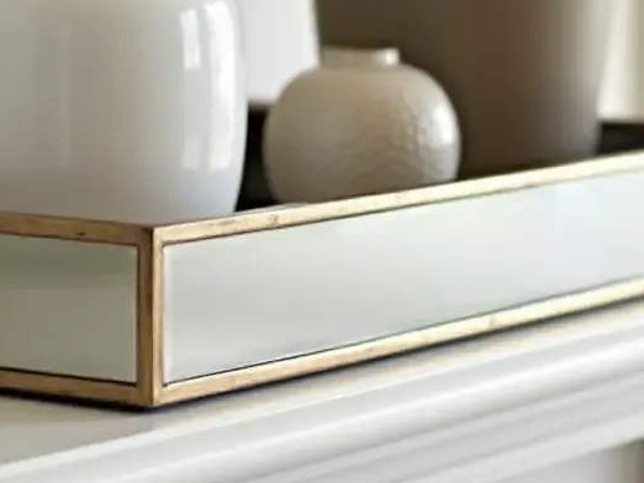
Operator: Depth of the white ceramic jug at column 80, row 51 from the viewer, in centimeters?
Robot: 177.4 centimeters
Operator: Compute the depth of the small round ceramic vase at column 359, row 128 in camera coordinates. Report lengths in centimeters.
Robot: 194.1 centimeters
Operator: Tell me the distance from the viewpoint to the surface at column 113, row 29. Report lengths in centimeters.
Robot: 177.6 centimeters
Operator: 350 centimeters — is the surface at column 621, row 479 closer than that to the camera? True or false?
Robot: True
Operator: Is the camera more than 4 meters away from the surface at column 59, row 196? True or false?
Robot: False
